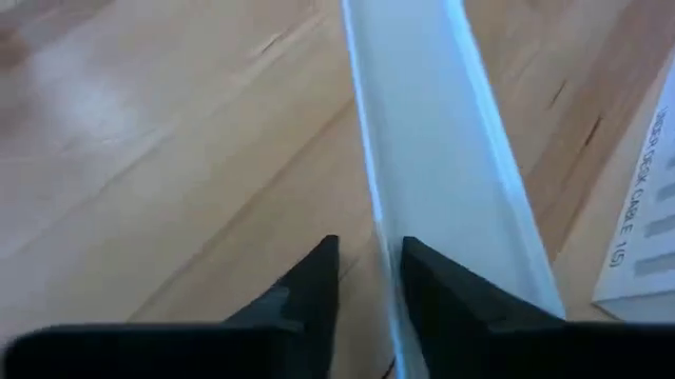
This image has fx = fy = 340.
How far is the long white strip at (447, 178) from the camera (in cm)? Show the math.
True size ~ 5.5 cm
Edge pixels: (372, 190), (517, 168)
Size in the image = sqrt((517 - 372)**2 + (190 - 168)**2) = 147 px
Distance from the camera = focal length * true size / size in the image = 340 * 5.5 / 147 = 12.7 cm
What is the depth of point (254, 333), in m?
0.035
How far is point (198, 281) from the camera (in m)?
0.116
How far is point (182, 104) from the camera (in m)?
0.135
